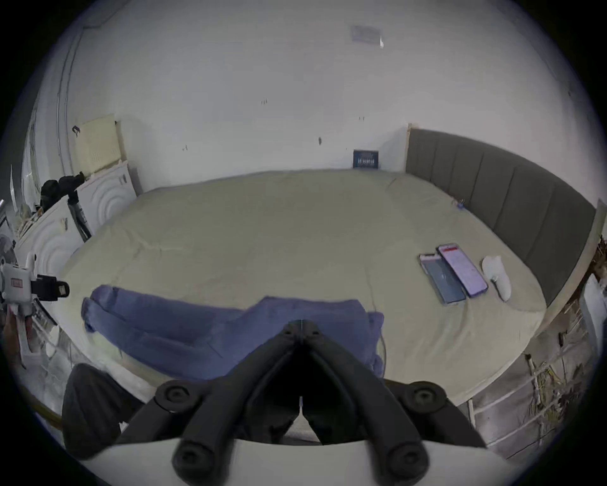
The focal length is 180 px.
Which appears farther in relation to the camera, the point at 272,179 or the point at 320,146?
the point at 320,146

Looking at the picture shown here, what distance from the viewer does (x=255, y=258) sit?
1.295 ft

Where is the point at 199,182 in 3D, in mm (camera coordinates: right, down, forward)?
(-743, -435, 1106)

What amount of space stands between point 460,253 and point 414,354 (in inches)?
12.47

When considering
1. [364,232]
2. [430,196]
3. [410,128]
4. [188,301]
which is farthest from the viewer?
[410,128]

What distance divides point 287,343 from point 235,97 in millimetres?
1316

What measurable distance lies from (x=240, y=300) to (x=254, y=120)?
3.657ft

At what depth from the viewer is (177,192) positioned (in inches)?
37.71

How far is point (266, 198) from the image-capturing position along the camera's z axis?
0.687m

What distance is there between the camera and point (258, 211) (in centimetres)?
58.9

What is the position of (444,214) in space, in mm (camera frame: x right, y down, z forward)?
(495, -100, 497)

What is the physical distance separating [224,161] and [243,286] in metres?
1.099

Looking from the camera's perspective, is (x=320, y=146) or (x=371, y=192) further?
(x=320, y=146)

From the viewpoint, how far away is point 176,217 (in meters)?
0.599

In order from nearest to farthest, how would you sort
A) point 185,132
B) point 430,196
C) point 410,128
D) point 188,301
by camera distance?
1. point 188,301
2. point 430,196
3. point 410,128
4. point 185,132

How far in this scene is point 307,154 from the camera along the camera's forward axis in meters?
1.085

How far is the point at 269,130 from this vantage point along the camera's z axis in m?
0.989

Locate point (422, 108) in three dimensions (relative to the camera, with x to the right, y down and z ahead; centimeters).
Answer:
(82.1, -93.6, 82.5)

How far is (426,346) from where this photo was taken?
211mm

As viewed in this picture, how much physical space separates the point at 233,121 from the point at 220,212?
2.561ft

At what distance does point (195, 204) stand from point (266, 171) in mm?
577

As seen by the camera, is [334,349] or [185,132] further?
[185,132]

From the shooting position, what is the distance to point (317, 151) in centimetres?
107.1
